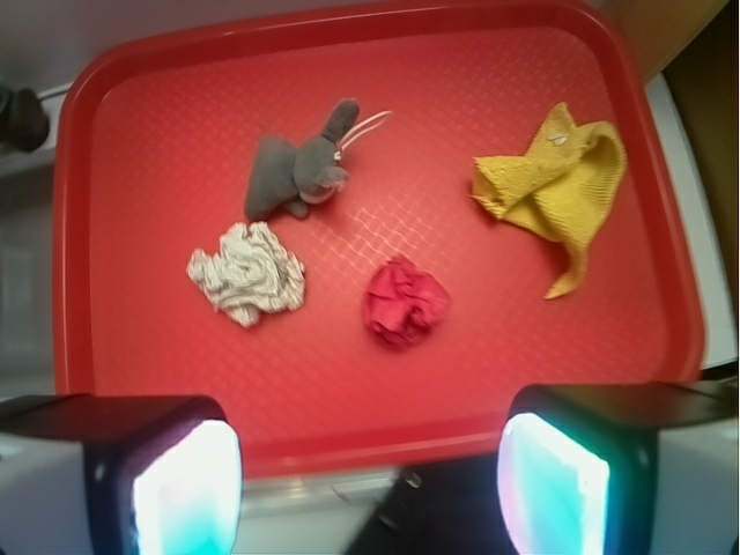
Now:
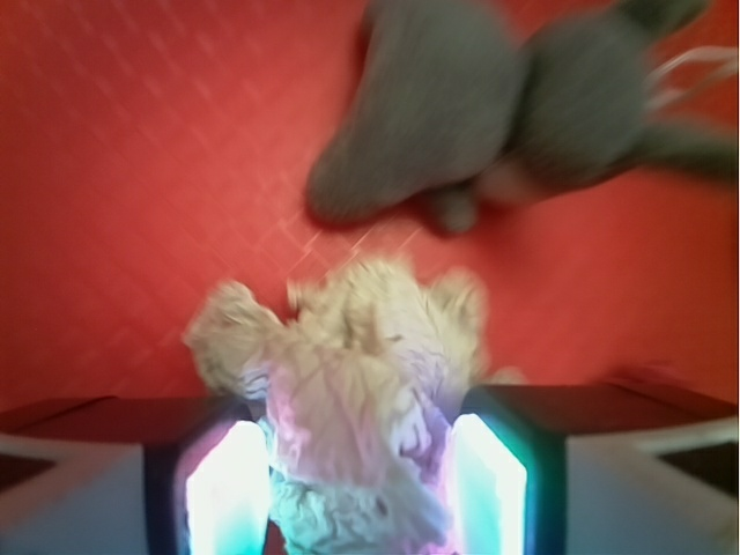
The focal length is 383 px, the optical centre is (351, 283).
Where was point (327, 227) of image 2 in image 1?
[254, 223]
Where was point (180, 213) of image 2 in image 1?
[202, 227]
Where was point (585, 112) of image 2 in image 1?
[305, 171]
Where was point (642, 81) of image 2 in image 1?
[323, 155]
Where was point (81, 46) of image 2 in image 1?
[159, 172]
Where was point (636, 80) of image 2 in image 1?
[321, 156]
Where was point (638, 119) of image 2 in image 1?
[319, 169]
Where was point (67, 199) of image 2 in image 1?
[163, 228]
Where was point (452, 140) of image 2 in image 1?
[273, 187]
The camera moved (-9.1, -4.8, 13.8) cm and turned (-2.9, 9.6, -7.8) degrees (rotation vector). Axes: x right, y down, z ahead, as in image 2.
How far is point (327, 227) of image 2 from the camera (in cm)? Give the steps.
In image 1: (254, 223)
Lens distortion: small
With the camera's turn undone = (254, 223) rotated by (2.9, -9.6, 7.8) degrees = (192, 181)
Shift in x = 192 - 327 = -135 px
Pixels from centre = 192 - 351 = -159 px
Depth = (focal length * move right - pixels from centre * move ahead) / shift = (383 * (-9.1) - (-159) * 13.8) / (-135) = (-3485.3 - (-2194.2)) / (-135) = -1291.1 / (-135) = 9.6 cm
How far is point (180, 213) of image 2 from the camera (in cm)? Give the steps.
In image 1: (202, 227)
Lens distortion: small
With the camera's turn undone = (202, 227) rotated by (2.9, -9.6, 7.8) degrees = (132, 175)
Shift in x = 132 - 180 = -48 px
Pixels from centre = 132 - 351 = -219 px
Depth = (focal length * move right - pixels from centre * move ahead) / shift = (383 * (-9.1) - (-219) * 13.8) / (-48) = (-3485.3 - (-3022.2)) / (-48) = -463.1 / (-48) = 9.6 cm
